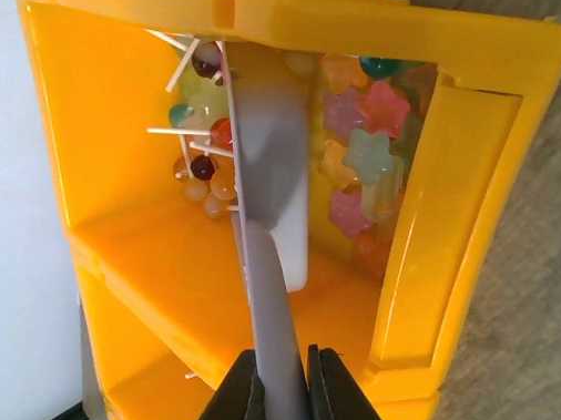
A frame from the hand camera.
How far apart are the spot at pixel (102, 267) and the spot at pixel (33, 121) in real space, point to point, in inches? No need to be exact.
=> That's roughly 9 in.
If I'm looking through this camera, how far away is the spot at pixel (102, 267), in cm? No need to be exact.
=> Around 20 cm.
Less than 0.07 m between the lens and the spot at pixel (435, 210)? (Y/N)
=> N
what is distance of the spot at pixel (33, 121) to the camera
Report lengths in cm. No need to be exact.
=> 37 cm from the camera.
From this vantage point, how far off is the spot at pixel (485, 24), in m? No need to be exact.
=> It's about 0.09 m away.
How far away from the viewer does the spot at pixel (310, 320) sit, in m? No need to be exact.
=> That's 0.16 m.
